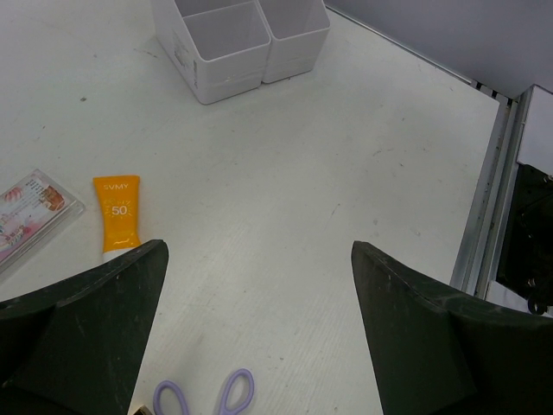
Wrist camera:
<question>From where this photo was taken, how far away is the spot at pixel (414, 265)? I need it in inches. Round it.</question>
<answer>15 in.</answer>
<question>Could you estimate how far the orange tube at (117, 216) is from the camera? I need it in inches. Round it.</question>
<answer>I'd estimate 13 in.</answer>
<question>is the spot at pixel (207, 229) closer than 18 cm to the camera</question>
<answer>nope</answer>
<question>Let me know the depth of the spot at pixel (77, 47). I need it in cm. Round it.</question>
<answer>The spot at pixel (77, 47) sits about 43 cm away.</answer>
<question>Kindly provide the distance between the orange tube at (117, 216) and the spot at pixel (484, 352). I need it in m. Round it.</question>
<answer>Best guess: 0.33 m.</answer>
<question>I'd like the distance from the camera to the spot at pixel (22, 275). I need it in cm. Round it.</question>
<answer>Depth: 31 cm.</answer>
